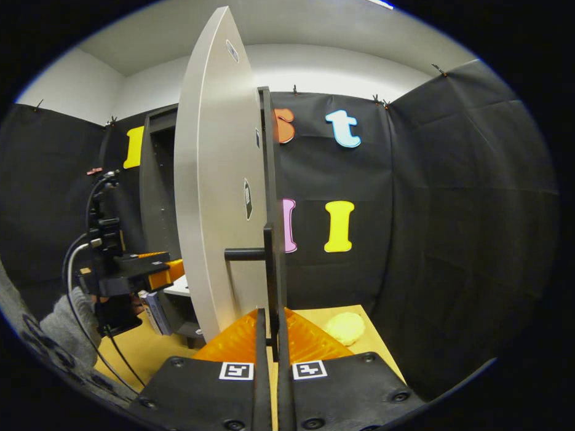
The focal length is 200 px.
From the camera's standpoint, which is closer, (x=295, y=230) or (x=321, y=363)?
(x=321, y=363)

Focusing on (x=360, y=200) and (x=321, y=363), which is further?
(x=360, y=200)

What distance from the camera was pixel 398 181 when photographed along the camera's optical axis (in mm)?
983

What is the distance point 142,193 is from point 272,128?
0.395 metres

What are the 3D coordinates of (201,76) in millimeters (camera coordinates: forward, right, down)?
(93, -55, -109)

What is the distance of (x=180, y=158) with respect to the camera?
0.097 metres

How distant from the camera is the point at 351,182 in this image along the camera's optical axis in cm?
100.1

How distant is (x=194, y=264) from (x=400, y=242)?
43.11 inches

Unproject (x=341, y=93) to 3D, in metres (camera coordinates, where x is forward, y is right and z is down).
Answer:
(1.009, 0.369, -0.886)

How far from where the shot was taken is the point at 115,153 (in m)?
0.792

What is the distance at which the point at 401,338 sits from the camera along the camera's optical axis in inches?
30.31

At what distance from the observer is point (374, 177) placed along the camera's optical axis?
39.82 inches

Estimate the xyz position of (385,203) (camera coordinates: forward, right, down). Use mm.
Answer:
(1018, 553, -77)

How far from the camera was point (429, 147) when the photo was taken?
0.749 meters

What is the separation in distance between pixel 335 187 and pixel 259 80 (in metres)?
0.897

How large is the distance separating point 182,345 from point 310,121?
1343mm

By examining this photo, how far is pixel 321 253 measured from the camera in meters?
0.995

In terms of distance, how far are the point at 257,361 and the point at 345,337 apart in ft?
2.091

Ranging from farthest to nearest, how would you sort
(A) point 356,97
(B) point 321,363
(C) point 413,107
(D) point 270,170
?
(A) point 356,97 → (C) point 413,107 → (D) point 270,170 → (B) point 321,363

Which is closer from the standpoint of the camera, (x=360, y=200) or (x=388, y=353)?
(x=388, y=353)

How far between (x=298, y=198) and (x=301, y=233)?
0.198m

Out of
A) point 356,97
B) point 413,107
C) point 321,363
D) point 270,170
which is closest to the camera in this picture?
point 321,363

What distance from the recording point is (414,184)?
873mm
